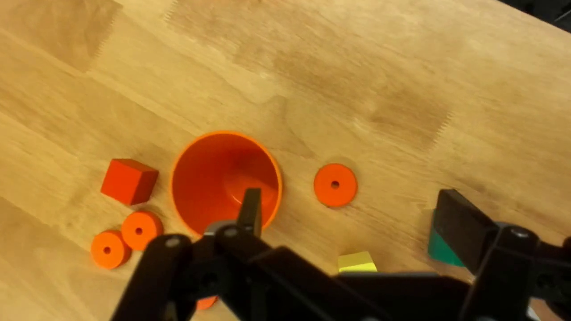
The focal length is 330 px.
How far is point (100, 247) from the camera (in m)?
0.311
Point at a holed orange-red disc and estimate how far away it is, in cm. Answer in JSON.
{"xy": [336, 181], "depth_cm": 28.2}
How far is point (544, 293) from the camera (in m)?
0.113
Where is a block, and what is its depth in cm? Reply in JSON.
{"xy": [130, 181], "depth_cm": 28.6}
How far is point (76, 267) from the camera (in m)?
0.325
